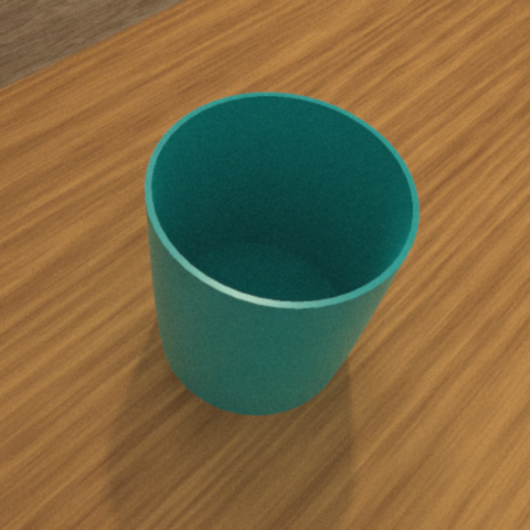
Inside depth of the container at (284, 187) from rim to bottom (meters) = 0.101
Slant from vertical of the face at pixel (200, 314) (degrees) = 0
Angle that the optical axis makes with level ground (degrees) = 57
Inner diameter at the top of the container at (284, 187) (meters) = 0.095
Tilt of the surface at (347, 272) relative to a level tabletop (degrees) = 88
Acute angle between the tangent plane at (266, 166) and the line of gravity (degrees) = 0
